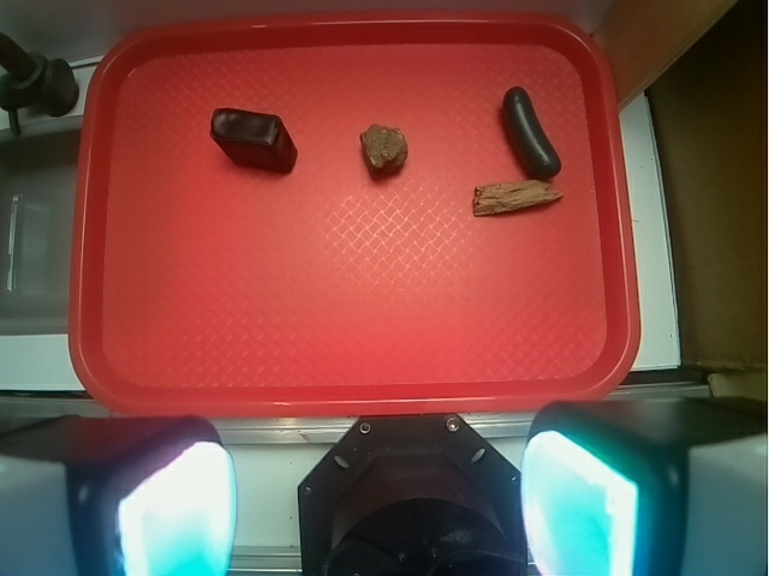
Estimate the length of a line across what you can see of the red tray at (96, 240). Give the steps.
Actual size ≈ 41.2 cm
Edge pixels: (74, 220), (629, 212)
Size in the image = √((629 - 74)² + (220 - 212)²) = 555 px
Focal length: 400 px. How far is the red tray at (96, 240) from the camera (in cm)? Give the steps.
Depth = focal length × actual size / size in the image = 400 × 41.2 / 555 = 29.7 cm
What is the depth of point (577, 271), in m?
0.294
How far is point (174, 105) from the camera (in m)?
0.306
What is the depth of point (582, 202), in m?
0.301
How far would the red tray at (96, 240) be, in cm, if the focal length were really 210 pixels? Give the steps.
Depth = focal length × actual size / size in the image = 210 × 41.2 / 555 = 15.6 cm
